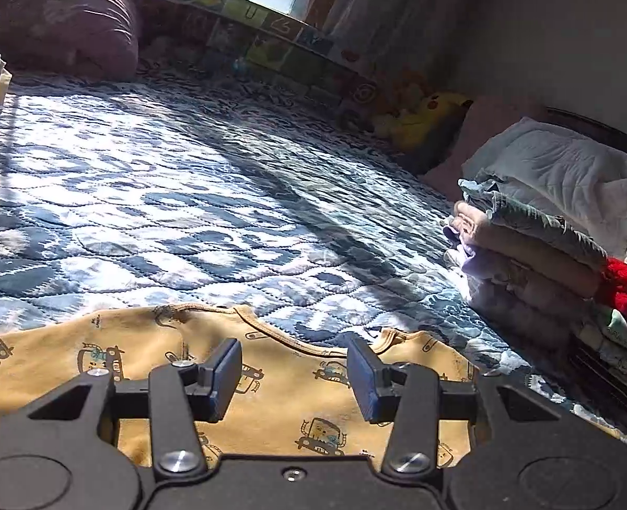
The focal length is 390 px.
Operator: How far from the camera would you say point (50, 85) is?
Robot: about 0.689 m
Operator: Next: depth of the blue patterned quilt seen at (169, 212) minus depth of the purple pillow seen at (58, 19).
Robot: about -0.343 m
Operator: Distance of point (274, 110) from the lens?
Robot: about 1.449 m
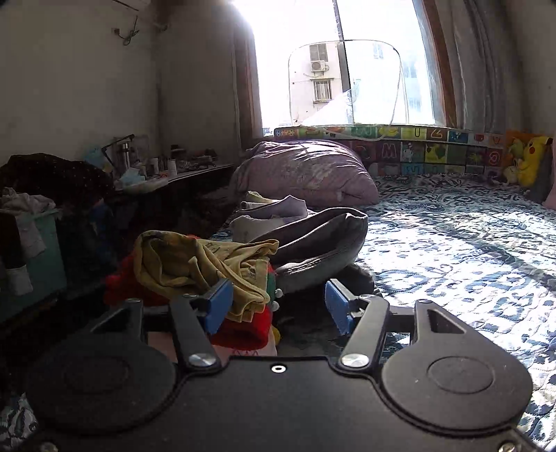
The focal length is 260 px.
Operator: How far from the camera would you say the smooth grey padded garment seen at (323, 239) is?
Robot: about 0.445 m
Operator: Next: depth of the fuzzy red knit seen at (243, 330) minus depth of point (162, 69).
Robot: about -1.472 m
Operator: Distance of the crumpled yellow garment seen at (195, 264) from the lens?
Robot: about 0.235 m
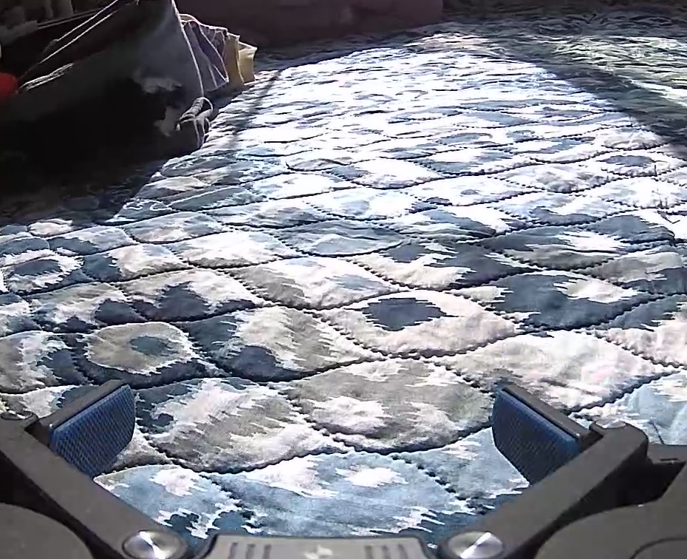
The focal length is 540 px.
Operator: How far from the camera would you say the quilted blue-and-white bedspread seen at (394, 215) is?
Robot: about 0.322 m
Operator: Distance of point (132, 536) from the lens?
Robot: about 0.058 m
